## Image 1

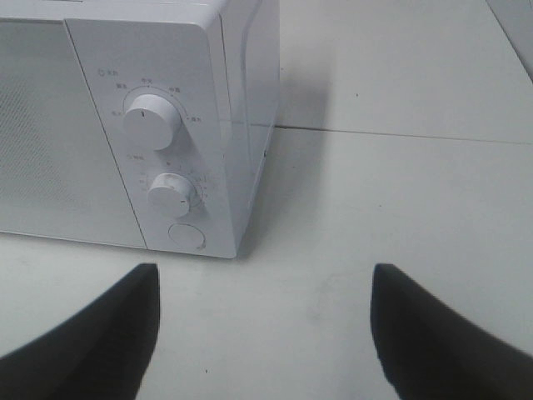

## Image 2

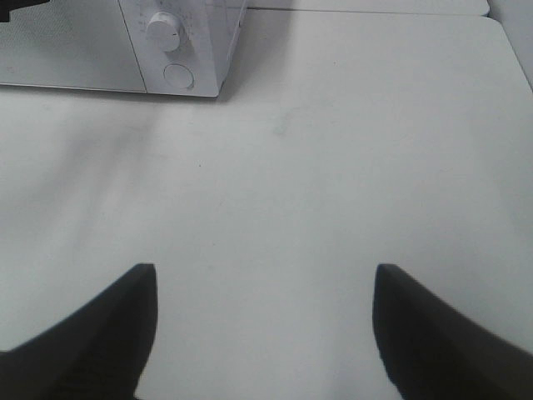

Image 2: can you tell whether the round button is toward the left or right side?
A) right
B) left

B)

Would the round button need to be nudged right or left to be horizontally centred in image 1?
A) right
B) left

A)

